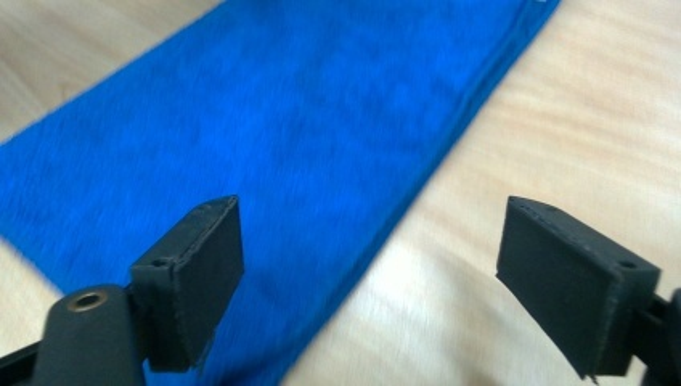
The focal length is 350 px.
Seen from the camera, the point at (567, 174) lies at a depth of 0.138 metres.
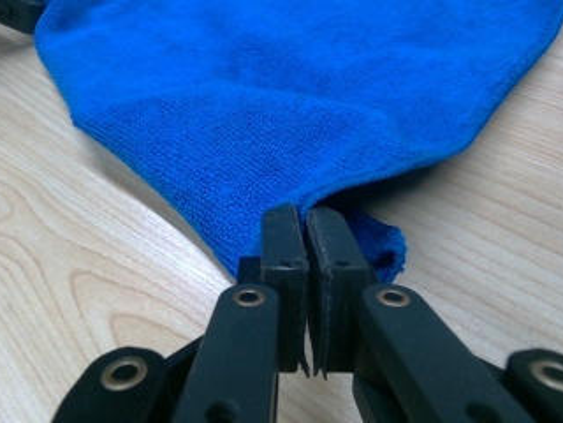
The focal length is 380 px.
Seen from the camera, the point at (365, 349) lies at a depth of 0.070 metres.
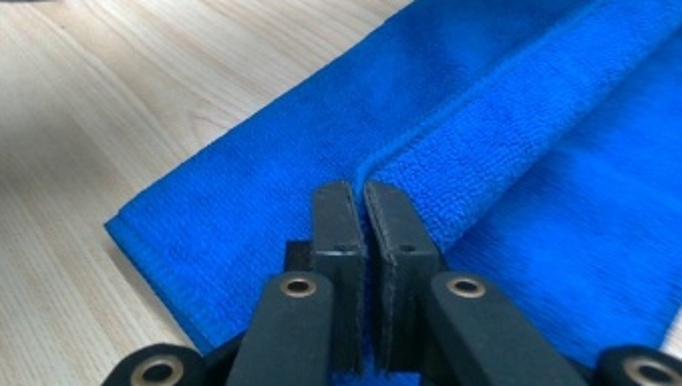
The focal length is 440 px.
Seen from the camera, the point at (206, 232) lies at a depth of 0.146 metres.
